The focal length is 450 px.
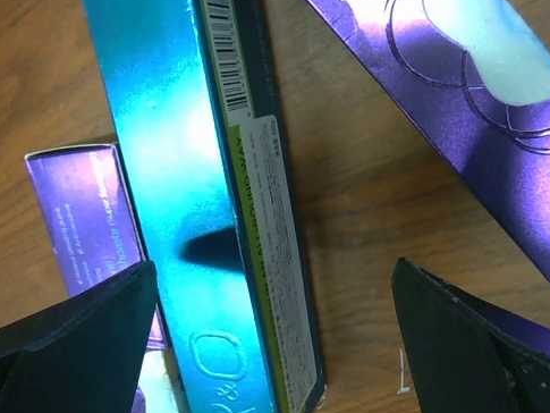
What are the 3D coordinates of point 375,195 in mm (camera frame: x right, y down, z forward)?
(41, -4, 181)

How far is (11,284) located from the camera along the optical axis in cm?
25.3

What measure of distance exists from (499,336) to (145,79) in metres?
0.118

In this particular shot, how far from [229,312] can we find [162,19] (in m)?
0.095

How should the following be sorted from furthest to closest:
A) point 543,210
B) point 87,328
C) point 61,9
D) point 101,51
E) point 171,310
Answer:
point 61,9, point 171,310, point 101,51, point 543,210, point 87,328

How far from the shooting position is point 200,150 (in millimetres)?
139

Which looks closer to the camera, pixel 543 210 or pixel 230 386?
pixel 543 210

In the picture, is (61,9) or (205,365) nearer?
(205,365)

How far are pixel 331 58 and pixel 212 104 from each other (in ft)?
0.197

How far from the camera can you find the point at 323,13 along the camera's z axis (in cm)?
12.1

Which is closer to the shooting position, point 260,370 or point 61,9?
point 260,370

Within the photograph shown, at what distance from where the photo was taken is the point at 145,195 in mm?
150

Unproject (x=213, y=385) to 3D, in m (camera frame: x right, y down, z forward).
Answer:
(-0.023, 0.068, 0.167)

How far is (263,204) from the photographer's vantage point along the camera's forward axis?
15.8 cm

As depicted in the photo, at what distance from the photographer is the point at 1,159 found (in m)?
0.228

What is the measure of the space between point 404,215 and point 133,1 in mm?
123

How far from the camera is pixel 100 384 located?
0.103 meters

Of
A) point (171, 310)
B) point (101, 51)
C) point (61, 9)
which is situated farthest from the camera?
point (61, 9)

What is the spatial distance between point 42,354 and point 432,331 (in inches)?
3.56

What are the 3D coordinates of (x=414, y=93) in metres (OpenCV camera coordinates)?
(0.038, -0.030, 0.121)

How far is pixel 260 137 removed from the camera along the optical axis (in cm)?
15.8

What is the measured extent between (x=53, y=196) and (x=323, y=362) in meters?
0.139

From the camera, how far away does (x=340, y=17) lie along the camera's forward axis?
12.0 cm
